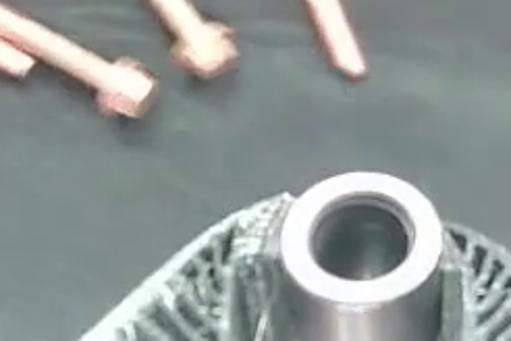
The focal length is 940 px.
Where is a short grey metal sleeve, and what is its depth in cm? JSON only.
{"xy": [362, 235], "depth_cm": 12.8}
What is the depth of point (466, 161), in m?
0.321
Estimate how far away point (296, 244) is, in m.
0.118
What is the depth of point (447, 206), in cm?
32.0
